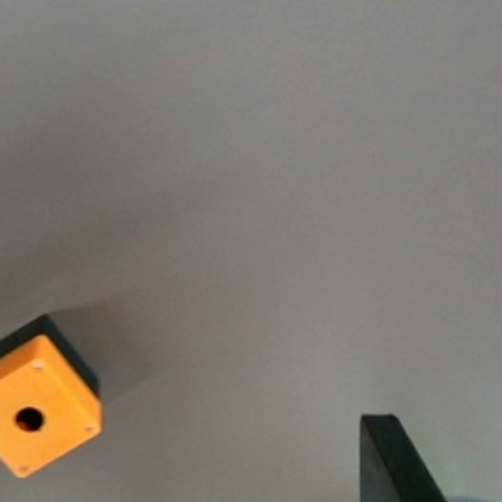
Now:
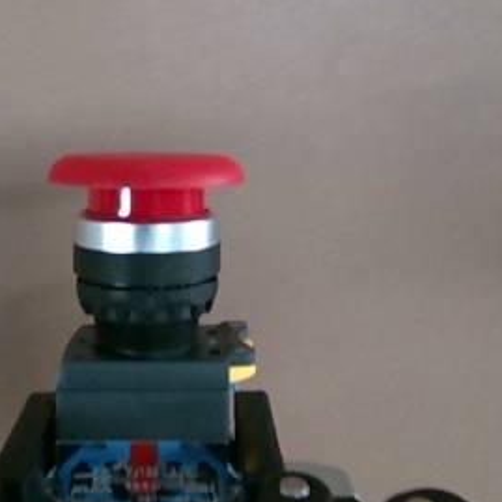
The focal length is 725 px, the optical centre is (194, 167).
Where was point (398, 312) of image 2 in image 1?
[177, 10]
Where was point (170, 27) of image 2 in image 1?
out of view
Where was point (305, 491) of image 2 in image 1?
on the gripper
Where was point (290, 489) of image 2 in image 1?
on the gripper
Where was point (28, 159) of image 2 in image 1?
out of view
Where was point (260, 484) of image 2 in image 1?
on the gripper
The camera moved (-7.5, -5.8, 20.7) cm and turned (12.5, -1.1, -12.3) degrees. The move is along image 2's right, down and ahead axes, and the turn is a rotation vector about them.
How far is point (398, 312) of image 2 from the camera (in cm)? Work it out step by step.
Match in image 1: (177, 10)
Lens distortion: small
Without the rotation = (177, 10) rotated by (-12.5, 1.1, 12.3) degrees = (207, 171)
Parallax in x = 207 − 398 = -191 px
Pixels from centre = 207 − 194 = 13 px
Depth = (focal length × move right − pixels from centre × move ahead) ÷ parallax = (725 × (-7.5) − 13 × 20.7) ÷ (-191) = (-5437.5 − 269.1) ÷ (-191) = -5706.6 ÷ (-191) = 29.9 cm
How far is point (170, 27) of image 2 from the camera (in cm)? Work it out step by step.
Match in image 1: out of view, so can't triangulate
Depth by eye ≈ 28.2 cm
